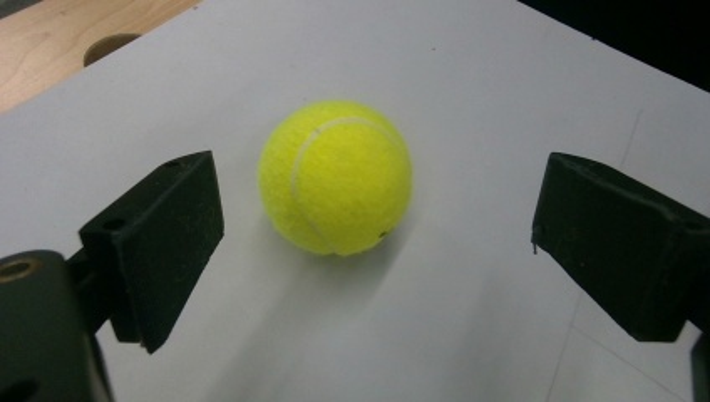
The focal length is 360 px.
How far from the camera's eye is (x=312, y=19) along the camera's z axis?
0.871 feet

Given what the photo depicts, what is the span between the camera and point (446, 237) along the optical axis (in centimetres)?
19.2

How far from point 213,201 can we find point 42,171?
14.7 centimetres

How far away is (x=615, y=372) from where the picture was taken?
0.17 metres

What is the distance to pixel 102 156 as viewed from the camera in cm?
18.6

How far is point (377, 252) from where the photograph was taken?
0.597ft

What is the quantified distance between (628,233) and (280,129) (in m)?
0.11

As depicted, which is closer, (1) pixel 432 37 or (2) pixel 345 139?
(2) pixel 345 139

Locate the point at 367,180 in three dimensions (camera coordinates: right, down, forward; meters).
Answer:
(0.005, -0.008, 0.131)

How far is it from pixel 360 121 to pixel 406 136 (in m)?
0.09

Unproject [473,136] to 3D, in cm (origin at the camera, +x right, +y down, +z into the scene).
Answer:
(7.5, -4.1, 23.1)

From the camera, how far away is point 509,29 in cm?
29.4

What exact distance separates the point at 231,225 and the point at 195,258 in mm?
97

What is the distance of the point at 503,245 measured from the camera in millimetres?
194

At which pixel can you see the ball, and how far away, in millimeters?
[335,178], 128 millimeters

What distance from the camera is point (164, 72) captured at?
0.721 feet

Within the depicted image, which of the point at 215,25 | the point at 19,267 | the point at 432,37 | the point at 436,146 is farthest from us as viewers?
the point at 432,37

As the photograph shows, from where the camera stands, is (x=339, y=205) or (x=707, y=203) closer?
(x=339, y=205)
